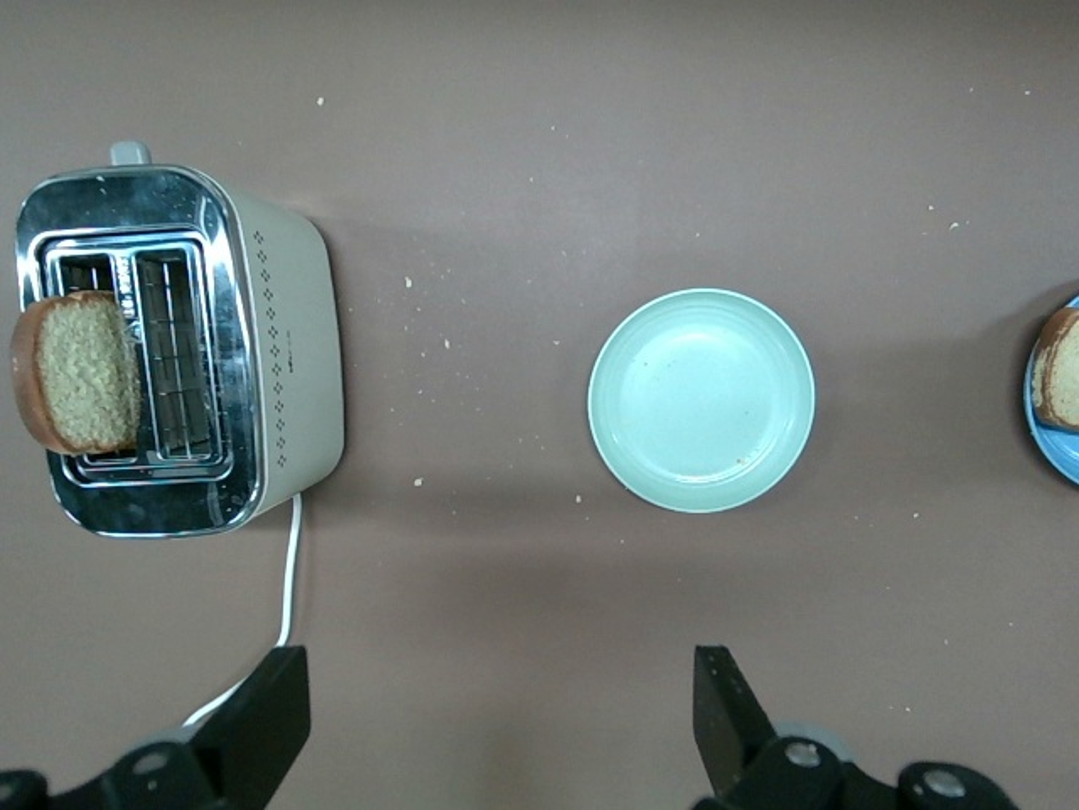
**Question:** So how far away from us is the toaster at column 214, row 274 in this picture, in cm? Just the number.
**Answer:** 42.0

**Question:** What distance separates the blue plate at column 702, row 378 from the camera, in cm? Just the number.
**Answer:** 58.6

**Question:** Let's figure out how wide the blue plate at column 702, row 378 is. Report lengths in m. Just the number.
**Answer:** 0.197

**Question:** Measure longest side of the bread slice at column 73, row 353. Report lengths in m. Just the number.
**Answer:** 0.103

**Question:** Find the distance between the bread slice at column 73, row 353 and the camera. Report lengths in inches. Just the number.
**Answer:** 16.2

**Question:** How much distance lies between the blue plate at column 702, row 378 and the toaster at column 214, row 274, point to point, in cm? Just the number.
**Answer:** 39.6

